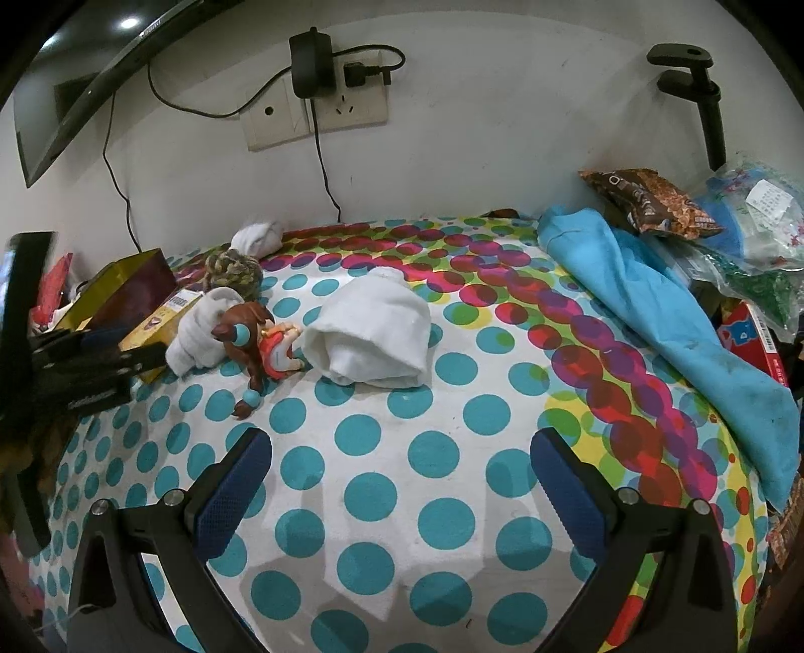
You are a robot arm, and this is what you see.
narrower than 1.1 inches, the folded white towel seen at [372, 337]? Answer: no
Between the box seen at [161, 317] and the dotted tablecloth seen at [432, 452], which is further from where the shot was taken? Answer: box
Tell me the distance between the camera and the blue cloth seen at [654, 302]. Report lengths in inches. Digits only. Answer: 6.2
